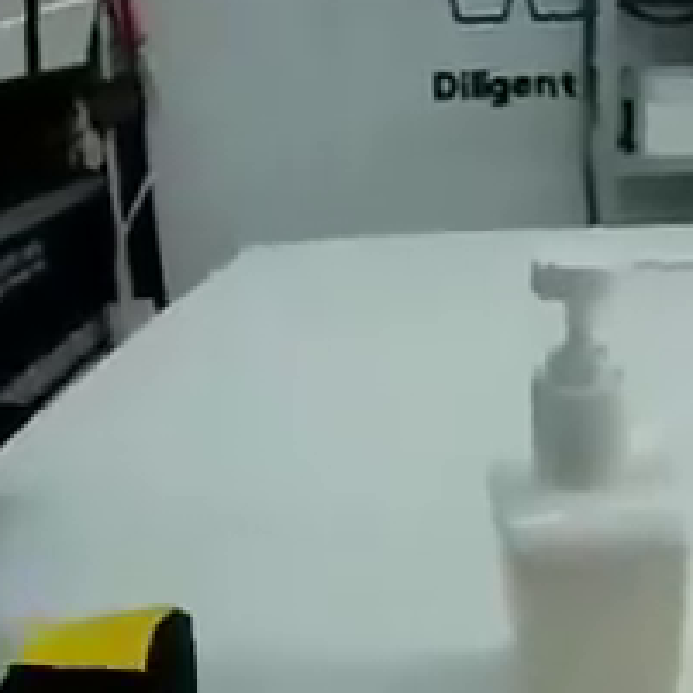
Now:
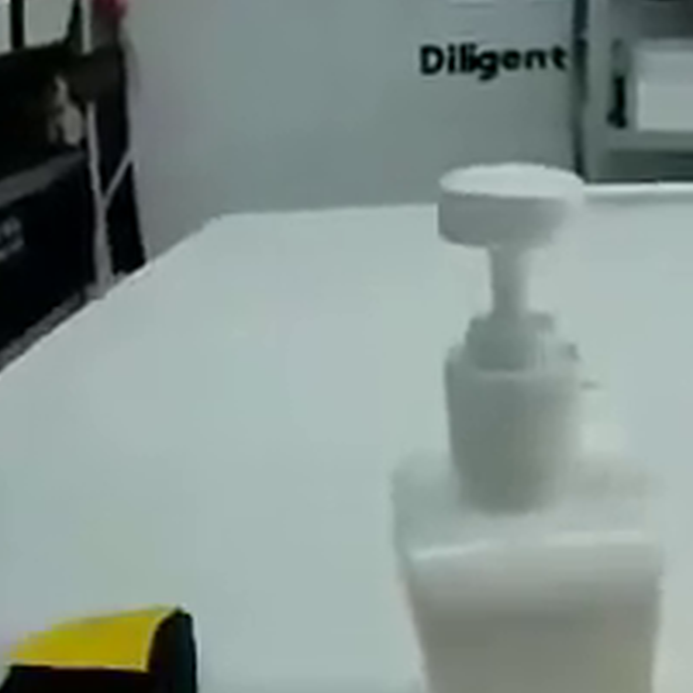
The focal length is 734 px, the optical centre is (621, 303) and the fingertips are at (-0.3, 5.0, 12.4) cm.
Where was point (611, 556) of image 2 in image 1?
[652, 522]
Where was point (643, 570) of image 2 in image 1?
[674, 533]
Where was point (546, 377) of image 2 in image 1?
[604, 392]
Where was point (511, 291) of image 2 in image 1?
[581, 330]
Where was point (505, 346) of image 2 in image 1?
[574, 369]
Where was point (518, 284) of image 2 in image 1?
[586, 325]
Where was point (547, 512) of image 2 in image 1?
[605, 491]
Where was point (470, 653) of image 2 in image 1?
[551, 597]
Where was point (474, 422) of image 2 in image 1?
[552, 425]
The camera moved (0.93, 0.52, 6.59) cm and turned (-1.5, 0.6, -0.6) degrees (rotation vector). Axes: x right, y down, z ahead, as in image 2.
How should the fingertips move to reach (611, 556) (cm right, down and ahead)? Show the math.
Same point in image 1: (652, 522)
Lens distortion: small
Corrected for the turn = (652, 522) rotated by (1.5, -0.6, 0.6) degrees = (642, 501)
Shift in y = 501 − 556 = -55 px
Pixels from centre = 501 − 303 = 198 px
Depth = (focal length × move down − pixels from centre × move ahead) / shift = (734 × 0.52 − 198 × 6.59) / (-55) = (381.68 − 1304.82) / (-55) = -923.14 / (-55) = 16.8 cm
Right of the camera ≈ -0.2 cm
Down from the camera ≈ 6.0 cm
From the fingertips = (right, down, depth) − fingertips = (-0.2, 6.0, 16.8) − (-0.3, 5.0, 12.4) = (0.1, 1.0, 4.4) cm
Between the fingers? no
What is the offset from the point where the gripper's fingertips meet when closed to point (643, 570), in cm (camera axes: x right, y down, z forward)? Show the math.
Same point in image 1: (674, 533)
Lens distortion: small
Corrected for the turn = (674, 533) rotated by (1.5, -0.6, 0.6) degrees = (664, 512)
Shift in y = 512 − 570 = -58 px
Pixels from centre = 512 − 303 = 209 px
Depth = (focal length × move down − pixels from centre × move ahead) / shift = (734 × 0.52 − 209 × 6.59) / (-58) = (381.68 − 1377.31) / (-58) = -995.63 / (-58) = 17.2 cm
Right of the camera ≈ 0.5 cm
Down from the camera ≈ 6.6 cm
From the fingertips = (right, down, depth) − fingertips = (0.5, 6.6, 17.2) − (-0.3, 5.0, 12.4) = (0.8, 1.6, 4.8) cm
Between the fingers? no
